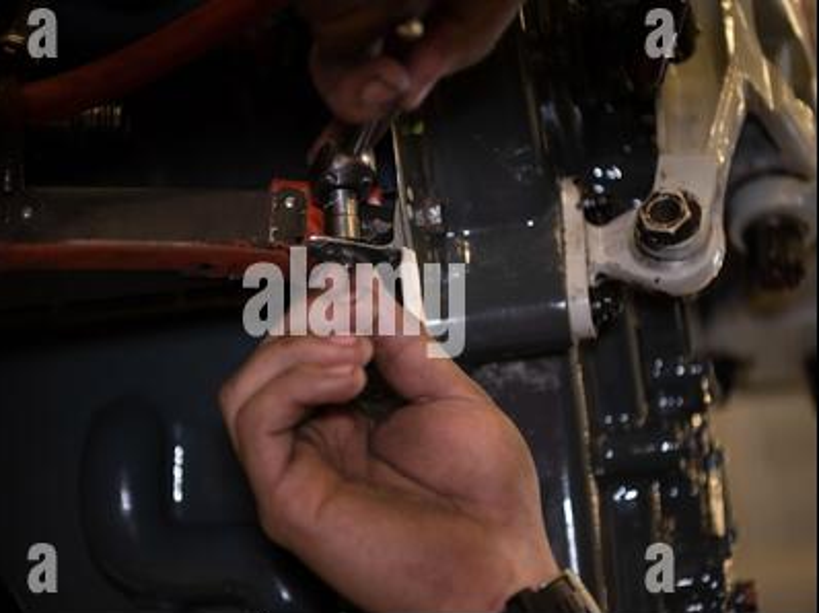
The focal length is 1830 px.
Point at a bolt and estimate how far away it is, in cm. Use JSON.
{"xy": [667, 221], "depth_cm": 60.7}
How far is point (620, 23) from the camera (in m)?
0.622
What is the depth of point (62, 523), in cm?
69.5
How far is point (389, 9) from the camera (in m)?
0.482
